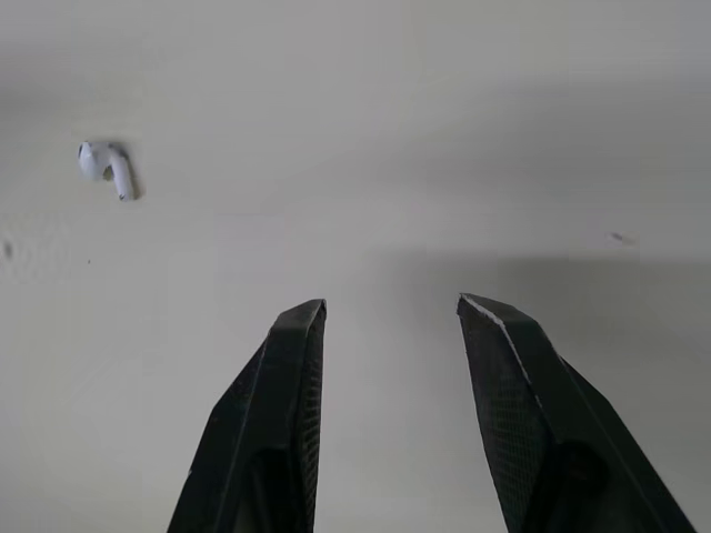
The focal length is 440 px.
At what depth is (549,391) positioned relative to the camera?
62mm

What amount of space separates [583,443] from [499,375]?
0.019 meters

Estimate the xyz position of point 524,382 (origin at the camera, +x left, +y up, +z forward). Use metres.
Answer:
(-0.025, -0.017, 0.064)

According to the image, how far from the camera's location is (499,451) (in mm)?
75

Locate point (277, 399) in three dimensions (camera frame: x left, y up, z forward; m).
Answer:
(0.012, -0.020, 0.063)

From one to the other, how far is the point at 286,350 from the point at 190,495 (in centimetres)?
2.5

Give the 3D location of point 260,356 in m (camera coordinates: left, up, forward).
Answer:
(0.016, -0.015, 0.072)

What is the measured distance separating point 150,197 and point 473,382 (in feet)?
0.504

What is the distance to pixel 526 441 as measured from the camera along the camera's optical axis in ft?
0.209

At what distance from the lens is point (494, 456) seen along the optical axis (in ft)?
0.253

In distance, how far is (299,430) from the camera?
6.3 cm

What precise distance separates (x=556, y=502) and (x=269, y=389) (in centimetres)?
4.4

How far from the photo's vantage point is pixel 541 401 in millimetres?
61

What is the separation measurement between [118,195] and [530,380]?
0.184m

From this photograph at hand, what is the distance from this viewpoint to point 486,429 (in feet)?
0.270

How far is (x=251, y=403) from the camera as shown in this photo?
63 millimetres

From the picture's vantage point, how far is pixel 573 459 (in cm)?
5.7

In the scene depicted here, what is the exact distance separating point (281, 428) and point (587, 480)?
0.042 meters
